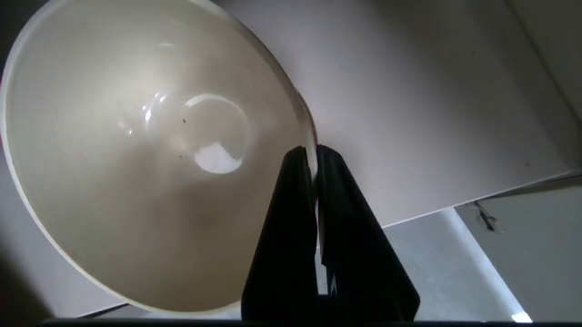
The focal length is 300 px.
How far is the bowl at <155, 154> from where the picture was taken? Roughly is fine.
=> 19 cm
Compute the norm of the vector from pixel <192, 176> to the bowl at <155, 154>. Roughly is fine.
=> 3 cm
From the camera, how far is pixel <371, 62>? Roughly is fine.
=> 21 cm
